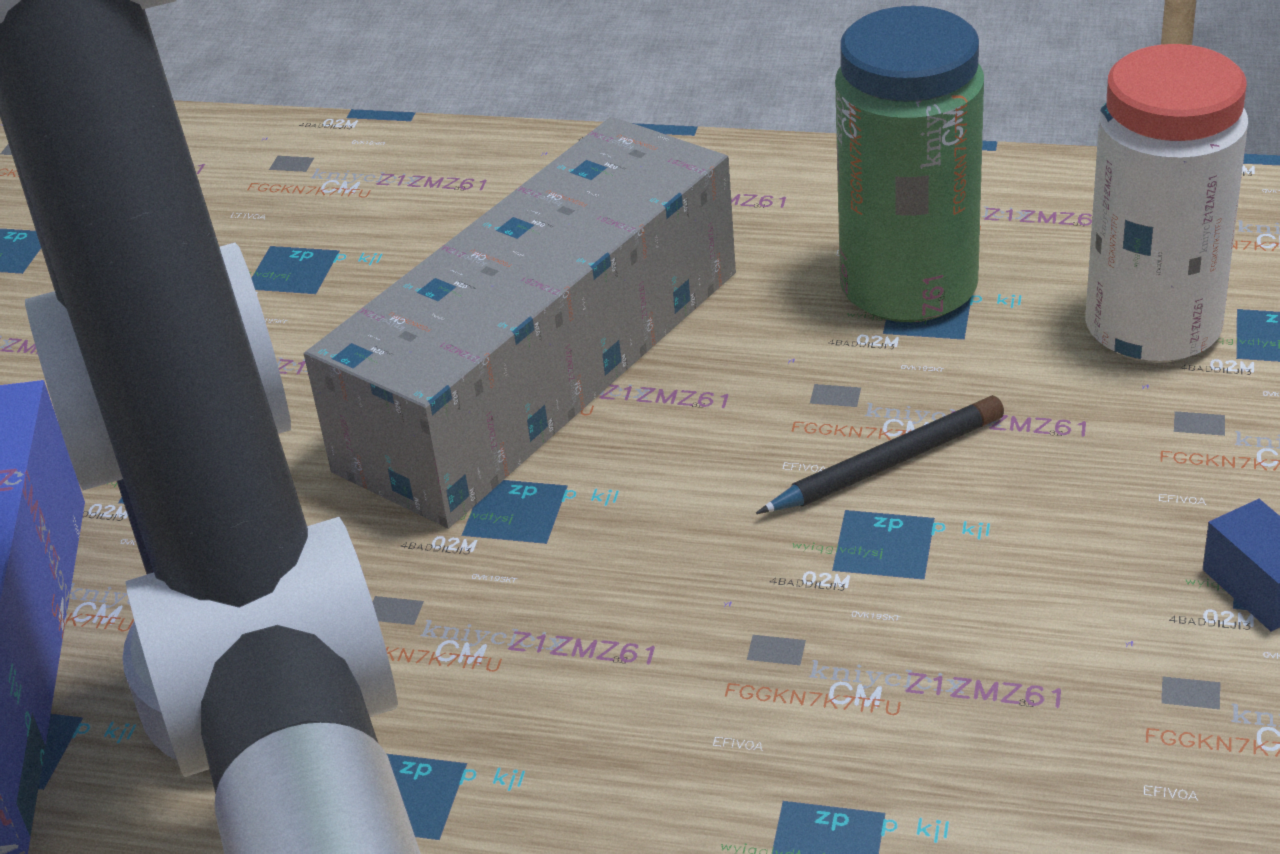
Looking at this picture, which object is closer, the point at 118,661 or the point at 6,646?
the point at 6,646

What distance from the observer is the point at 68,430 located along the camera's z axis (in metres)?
0.69

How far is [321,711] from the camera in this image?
25.38 inches

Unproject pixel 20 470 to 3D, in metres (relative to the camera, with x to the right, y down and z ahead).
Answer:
(-0.245, 0.017, 0.837)

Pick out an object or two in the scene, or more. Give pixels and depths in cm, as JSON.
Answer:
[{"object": "jar", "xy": [909, 162], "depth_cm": 91.5}, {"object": "box", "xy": [522, 319], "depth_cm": 89.0}]

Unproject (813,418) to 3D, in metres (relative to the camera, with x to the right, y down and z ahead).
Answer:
(0.076, -0.004, 0.932)

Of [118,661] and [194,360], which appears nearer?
[194,360]

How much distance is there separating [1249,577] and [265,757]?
15.54 inches

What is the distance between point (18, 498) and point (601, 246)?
0.27m

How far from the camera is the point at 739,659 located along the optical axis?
82.5 centimetres

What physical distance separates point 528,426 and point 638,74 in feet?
5.25

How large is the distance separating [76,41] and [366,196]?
455 mm

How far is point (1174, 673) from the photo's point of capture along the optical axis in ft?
2.63

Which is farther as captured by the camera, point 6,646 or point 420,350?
point 420,350

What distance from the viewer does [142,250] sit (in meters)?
0.66

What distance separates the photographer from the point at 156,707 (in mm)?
786

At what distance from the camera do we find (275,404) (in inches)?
28.06

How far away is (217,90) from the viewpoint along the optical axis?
8.246 ft
